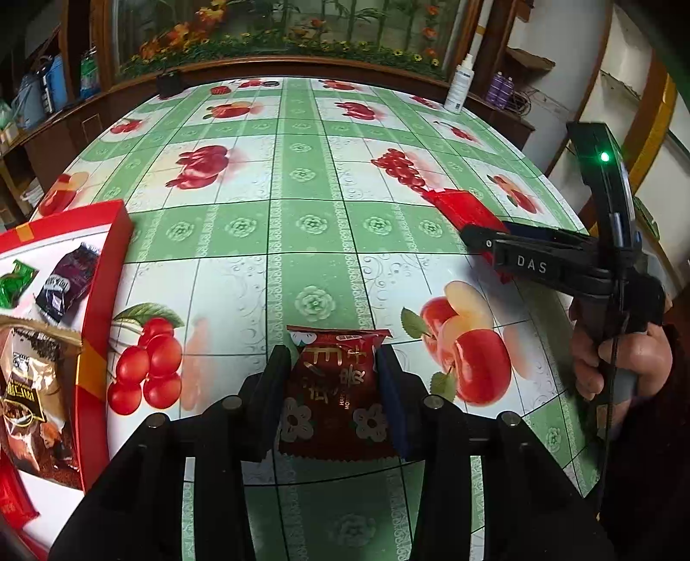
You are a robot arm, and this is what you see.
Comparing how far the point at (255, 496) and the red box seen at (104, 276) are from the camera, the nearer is the point at (255, 496).
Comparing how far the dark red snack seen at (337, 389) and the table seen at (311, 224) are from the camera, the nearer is the dark red snack.
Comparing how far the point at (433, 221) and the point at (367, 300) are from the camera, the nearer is the point at (367, 300).
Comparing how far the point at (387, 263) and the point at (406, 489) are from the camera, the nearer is the point at (406, 489).
